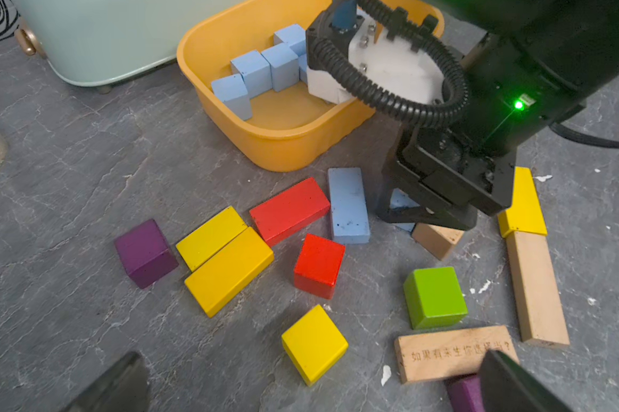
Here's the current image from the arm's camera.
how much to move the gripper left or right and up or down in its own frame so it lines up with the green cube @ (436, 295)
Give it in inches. Right: 3.2 inches, down: 3.7 inches.
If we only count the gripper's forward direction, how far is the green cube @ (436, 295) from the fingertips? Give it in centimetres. 10.8 centimetres.
